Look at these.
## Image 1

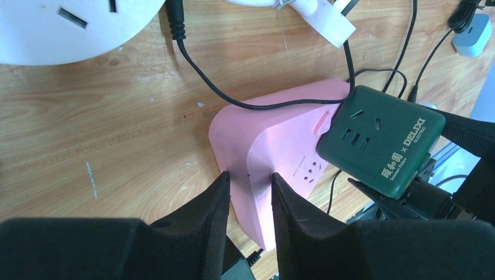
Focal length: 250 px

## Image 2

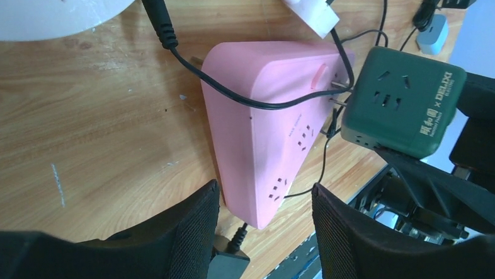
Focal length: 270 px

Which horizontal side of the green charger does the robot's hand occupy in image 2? Left
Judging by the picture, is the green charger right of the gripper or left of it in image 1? Right
